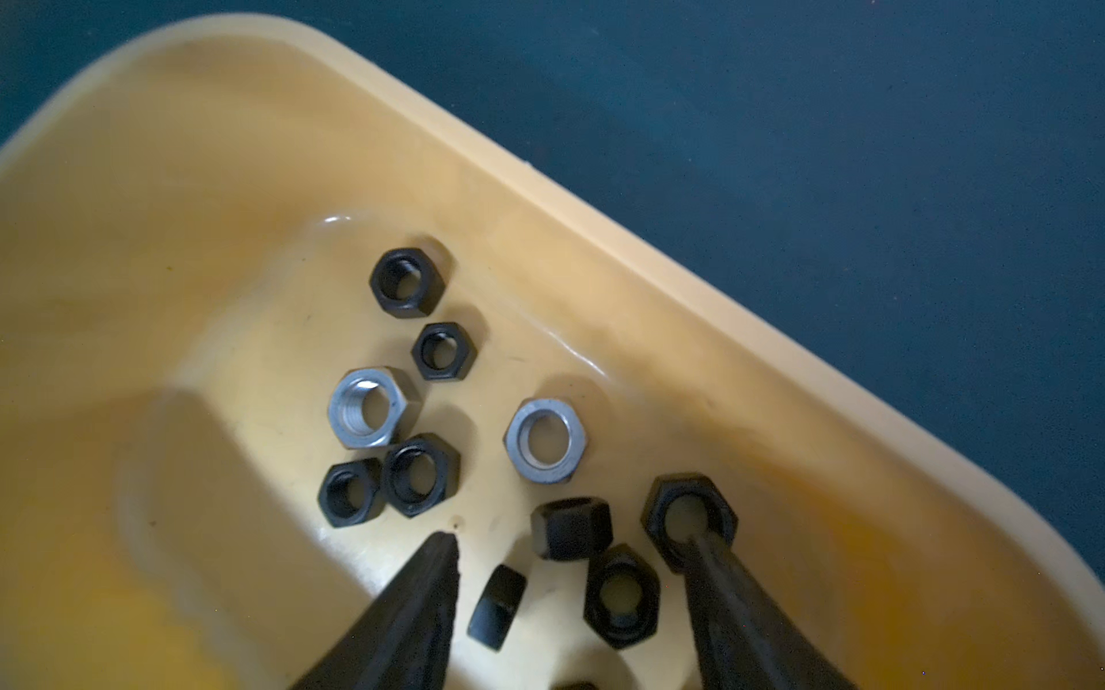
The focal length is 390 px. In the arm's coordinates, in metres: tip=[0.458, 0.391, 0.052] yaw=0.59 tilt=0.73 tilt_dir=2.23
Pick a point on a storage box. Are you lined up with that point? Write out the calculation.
Storage box: pixel (574, 352)
Spot straight below the gripper: (570, 545)
Error right in the image ≈ 0.000 m
Error up in the image ≈ 0.054 m
Image right, in the arm's axes = (cos(yaw), sin(yaw)) = (cos(0.59), sin(0.59)) = (0.831, 0.556)
Image up, in the arm's axes = (-sin(yaw), cos(yaw)) = (-0.556, 0.831)
Move = error right × image right + error up × image up = 0.000 × (0.831, 0.556) + 0.054 × (-0.556, 0.831) = (-0.030, 0.045) m
Target = tip + move = (0.458, 0.391) + (-0.030, 0.045) = (0.428, 0.436) m
Length of the move = √((-0.030)² + 0.045²) = 0.054 m
Lined up (within 0.02 m)? 0.054 ≥ 0.02, so no
